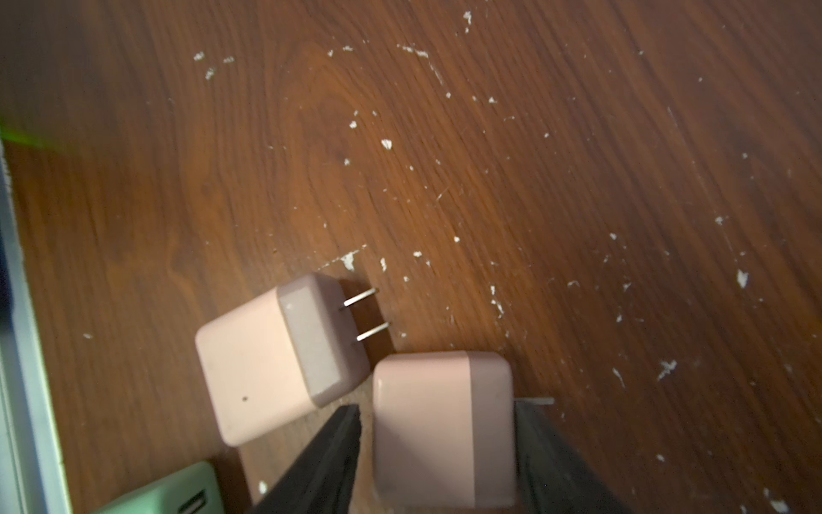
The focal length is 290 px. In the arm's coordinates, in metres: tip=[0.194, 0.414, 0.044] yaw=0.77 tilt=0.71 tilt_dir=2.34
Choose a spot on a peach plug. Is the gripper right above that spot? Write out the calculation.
Peach plug: at (444, 444)
Going straight down, the gripper lands at: (434, 425)
Error right in the picture ≈ 0.003 m
Error up in the picture ≈ -0.004 m
Picture right, in the arm's axes = (cos(yaw), sin(yaw)) = (cos(0.77), sin(0.77)) = (0.718, 0.696)
Picture up, in the arm's axes = (-sin(yaw), cos(yaw)) = (-0.696, 0.718)
Move = error right * picture right + error up * picture up = 0.003 * (0.718, 0.696) + (-0.004) * (-0.696, 0.718) = (0.005, -0.001) m
New position = tip + move = (0.194, 0.414) + (0.005, -0.001) = (0.199, 0.413) m
Length of the move = sqrt(0.005^2 + (-0.001)^2) = 0.005 m
Lined up (within 0.02 m)? 0.005 < 0.02, so yes
